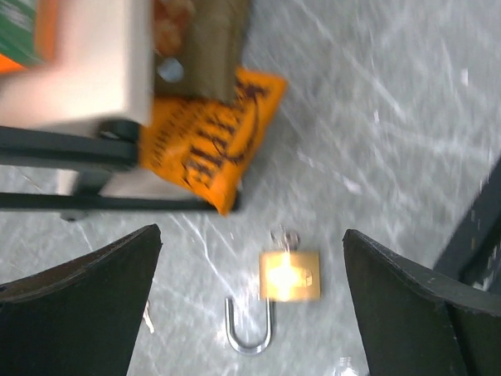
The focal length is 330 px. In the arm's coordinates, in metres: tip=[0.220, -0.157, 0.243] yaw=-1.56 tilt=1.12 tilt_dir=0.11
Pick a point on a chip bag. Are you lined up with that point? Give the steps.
Chip bag: at (200, 144)
Going straight down, the gripper lands at: (301, 257)
Error right in the picture ≈ -0.098 m
Error up in the picture ≈ 0.115 m
Picture right, in the arm's axes = (cos(yaw), sin(yaw)) = (cos(-1.56), sin(-1.56)) = (0.011, -1.000)
Picture up, in the arm's axes = (-sin(yaw), cos(yaw)) = (1.000, 0.011)
Move = error right × picture right + error up × picture up = -0.098 × (0.011, -1.000) + 0.115 × (1.000, 0.011) = (0.114, 0.099) m
Goal = tip + move = (0.220, -0.157) + (0.114, 0.099) = (0.334, -0.058) m
Distance to move = √(0.114² + 0.099²) = 0.151 m
Lined up (within 0.02 m)? 0.151 ≥ 0.02, so no
